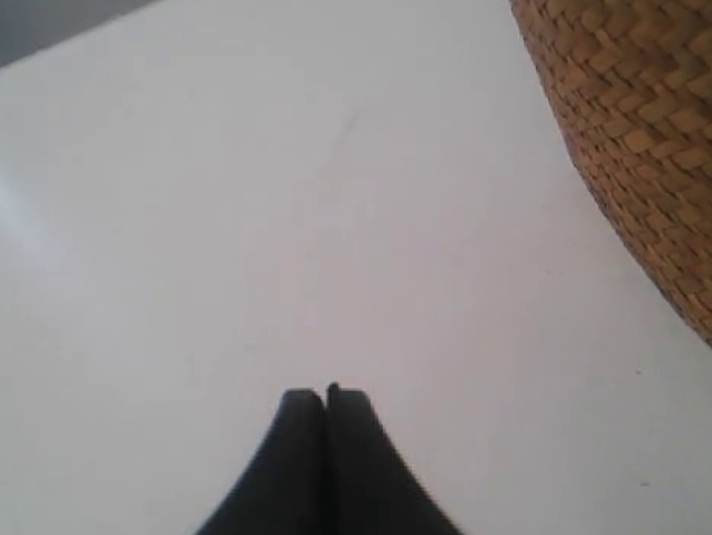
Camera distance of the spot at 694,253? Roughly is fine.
about 0.21 meters

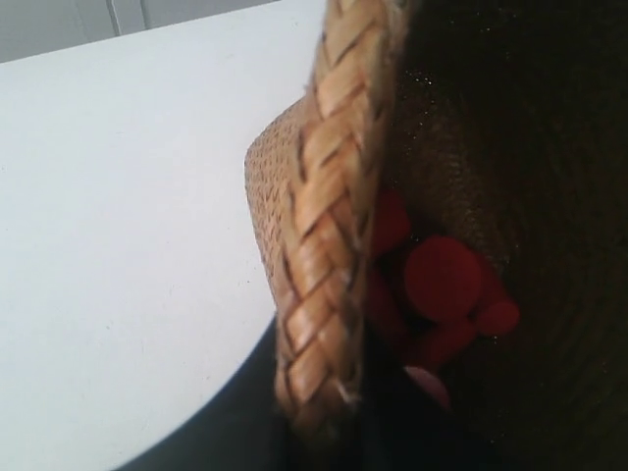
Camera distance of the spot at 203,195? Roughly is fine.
about 0.50 meters

